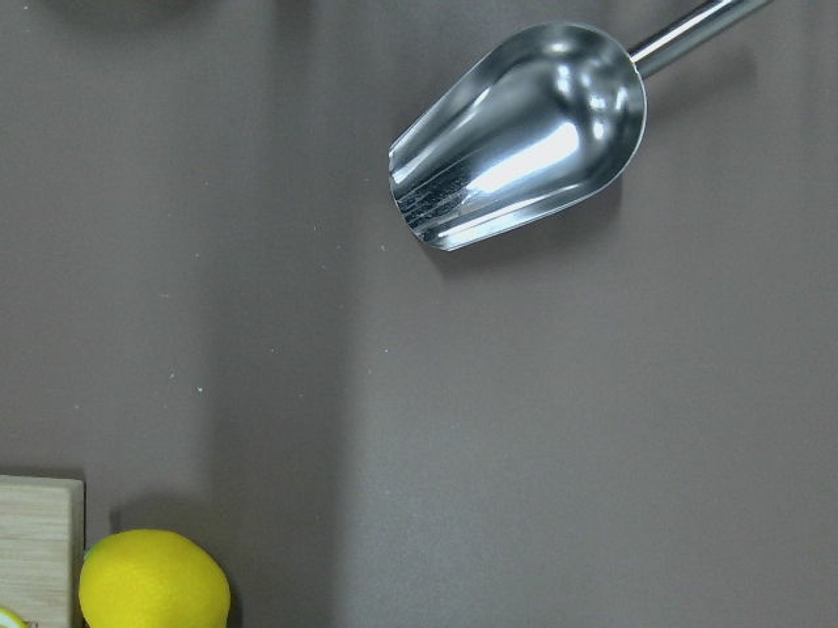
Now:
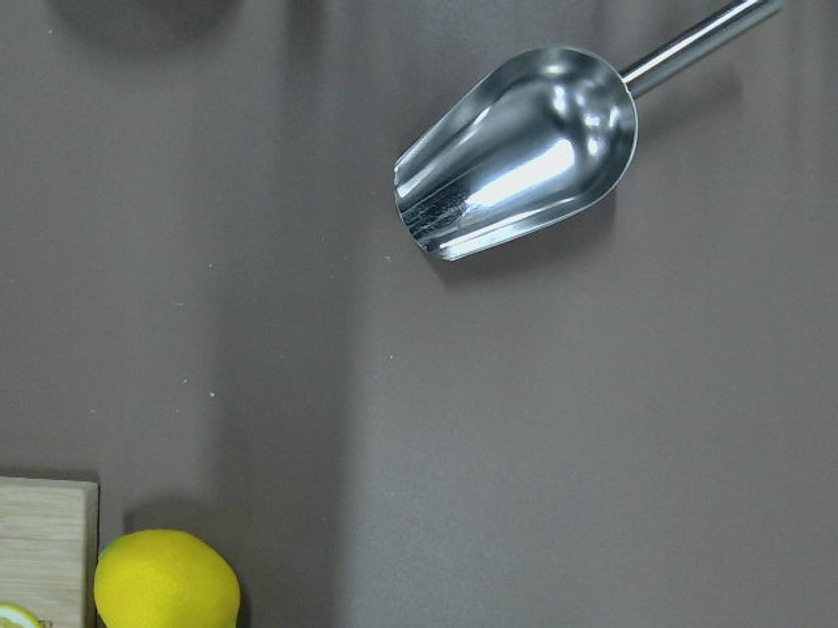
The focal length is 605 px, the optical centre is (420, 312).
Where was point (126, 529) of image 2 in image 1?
[113, 528]
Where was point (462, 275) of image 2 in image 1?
[461, 266]
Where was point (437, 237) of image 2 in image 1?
[435, 226]
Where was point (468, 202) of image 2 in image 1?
[467, 188]
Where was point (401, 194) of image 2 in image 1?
[396, 180]
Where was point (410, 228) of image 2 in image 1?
[406, 216]
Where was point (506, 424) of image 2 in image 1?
[505, 420]
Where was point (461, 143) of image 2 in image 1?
[460, 125]
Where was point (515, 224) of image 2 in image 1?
[515, 212]
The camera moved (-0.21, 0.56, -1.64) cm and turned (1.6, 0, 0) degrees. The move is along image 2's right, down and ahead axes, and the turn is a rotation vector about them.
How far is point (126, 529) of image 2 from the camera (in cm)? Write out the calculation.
In image 1: (113, 528)
Lens distortion: small
With the camera's turn undone = (113, 528) rotated by (-1.6, 0, 0) degrees = (110, 547)
Shift in y = 547 - 529 = 18 px
Pixels from centre = 547 - 312 = 235 px
Depth = (focal length × move down - pixels from centre × move ahead) / shift = (605 × 0.56 - 235 × (-1.64)) / 18 = (338.8 - (-385.4)) / 18 = 724.2 / 18 = 40.2 cm
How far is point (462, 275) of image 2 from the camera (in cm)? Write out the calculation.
In image 1: (461, 266)
Lens distortion: small
With the camera's turn undone = (461, 266) rotated by (-1.6, 0, 0) degrees = (461, 283)
Shift in y = 283 - 275 = 8 px, too small to triangulate
Estimated depth ≈ 39.1 cm
